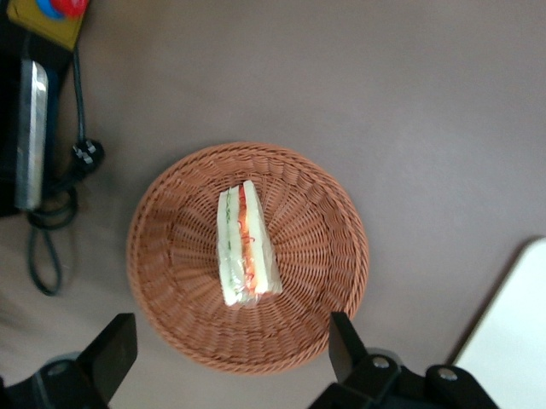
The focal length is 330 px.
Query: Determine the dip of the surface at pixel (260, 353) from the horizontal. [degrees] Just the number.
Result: 56
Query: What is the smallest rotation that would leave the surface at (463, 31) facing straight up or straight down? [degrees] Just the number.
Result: 0
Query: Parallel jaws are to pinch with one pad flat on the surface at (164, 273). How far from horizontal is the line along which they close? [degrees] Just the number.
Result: 39
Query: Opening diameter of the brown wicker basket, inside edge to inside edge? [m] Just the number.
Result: 0.27
